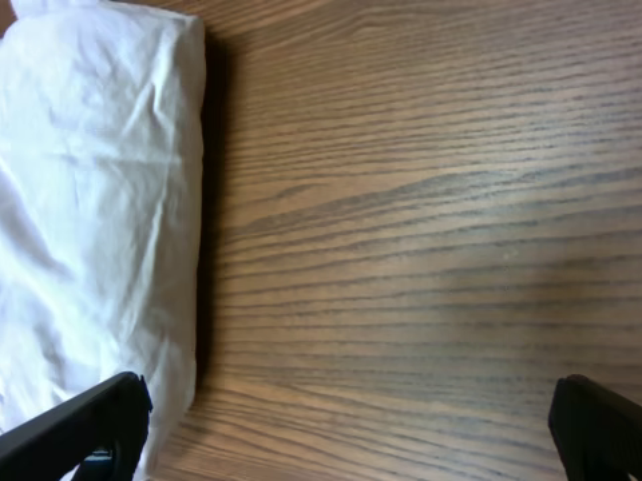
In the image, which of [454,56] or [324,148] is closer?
[454,56]

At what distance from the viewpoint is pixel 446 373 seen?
0.732ft

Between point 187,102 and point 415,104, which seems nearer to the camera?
point 415,104

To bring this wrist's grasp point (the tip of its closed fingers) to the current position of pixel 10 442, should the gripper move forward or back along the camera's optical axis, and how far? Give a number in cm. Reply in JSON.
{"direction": "back", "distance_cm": 2.9}

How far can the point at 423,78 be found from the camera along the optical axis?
0.720 feet

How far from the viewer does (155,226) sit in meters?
0.245

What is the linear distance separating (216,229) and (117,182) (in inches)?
2.57

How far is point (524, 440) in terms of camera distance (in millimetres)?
207

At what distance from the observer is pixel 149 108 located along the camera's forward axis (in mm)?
242

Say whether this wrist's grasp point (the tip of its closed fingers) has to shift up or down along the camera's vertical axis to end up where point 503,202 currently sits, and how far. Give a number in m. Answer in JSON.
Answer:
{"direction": "up", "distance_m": 0.053}

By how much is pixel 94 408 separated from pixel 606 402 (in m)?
0.090

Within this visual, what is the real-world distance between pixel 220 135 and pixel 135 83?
5.7cm

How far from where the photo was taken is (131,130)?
24.3 centimetres

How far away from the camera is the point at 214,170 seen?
284mm

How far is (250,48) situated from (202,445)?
263 mm

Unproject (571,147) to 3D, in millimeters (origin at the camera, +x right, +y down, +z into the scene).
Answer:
(115, -43, 190)

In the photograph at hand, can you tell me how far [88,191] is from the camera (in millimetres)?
246

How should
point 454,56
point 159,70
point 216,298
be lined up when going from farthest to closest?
point 216,298 → point 159,70 → point 454,56

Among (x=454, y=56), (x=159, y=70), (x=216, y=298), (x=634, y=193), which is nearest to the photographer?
(x=634, y=193)

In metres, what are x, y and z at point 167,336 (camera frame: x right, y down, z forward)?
(-0.086, 0.054, 0.252)

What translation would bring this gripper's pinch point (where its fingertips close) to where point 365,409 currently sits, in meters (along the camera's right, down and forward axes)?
(0.020, 0.062, 0.151)

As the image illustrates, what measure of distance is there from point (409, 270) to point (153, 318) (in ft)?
0.472

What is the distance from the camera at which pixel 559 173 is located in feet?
0.634

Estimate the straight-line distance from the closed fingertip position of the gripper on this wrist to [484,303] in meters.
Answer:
0.140

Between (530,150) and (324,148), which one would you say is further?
(324,148)

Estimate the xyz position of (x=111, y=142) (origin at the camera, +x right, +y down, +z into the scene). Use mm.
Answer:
(-114, -54, 244)
